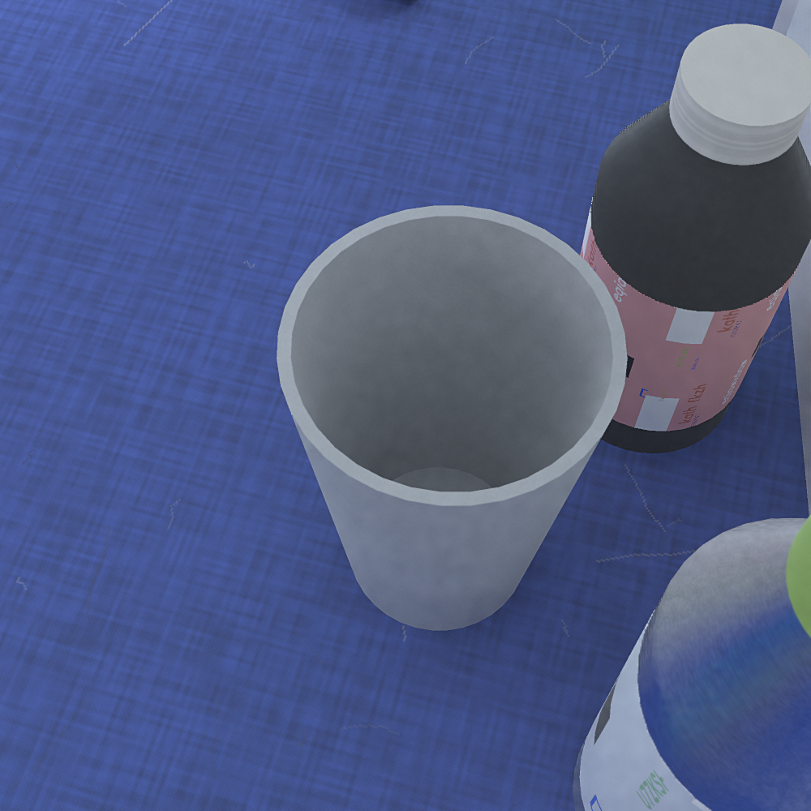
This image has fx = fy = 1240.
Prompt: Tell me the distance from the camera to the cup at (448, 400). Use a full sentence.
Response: In camera coordinates, the cup at (448, 400) has a depth of 34.2 cm.

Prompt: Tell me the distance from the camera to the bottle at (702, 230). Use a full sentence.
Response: In camera coordinates, the bottle at (702, 230) has a depth of 29.1 cm.

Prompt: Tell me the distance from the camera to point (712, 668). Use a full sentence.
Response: In camera coordinates, point (712, 668) has a depth of 21.0 cm.

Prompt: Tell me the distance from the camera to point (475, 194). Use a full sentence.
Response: In camera coordinates, point (475, 194) has a depth of 42.6 cm.

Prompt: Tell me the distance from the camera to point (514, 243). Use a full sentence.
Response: In camera coordinates, point (514, 243) has a depth of 28.4 cm.

